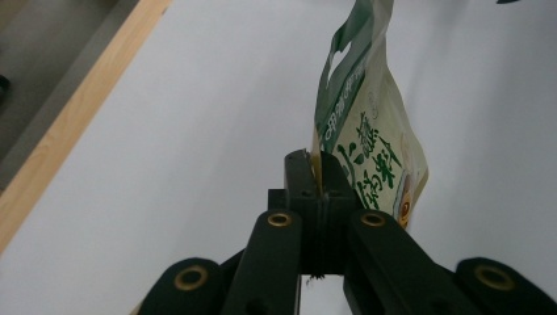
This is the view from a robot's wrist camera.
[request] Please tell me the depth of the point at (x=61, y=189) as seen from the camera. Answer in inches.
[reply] 12.7 in.
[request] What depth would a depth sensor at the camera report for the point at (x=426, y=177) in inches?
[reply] 9.3 in.
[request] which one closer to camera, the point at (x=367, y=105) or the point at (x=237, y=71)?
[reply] The point at (x=367, y=105).
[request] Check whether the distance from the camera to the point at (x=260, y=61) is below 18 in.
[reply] Yes.
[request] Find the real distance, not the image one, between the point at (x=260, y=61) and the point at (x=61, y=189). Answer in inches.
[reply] 10.7 in.
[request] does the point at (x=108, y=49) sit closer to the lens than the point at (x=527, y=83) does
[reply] No.
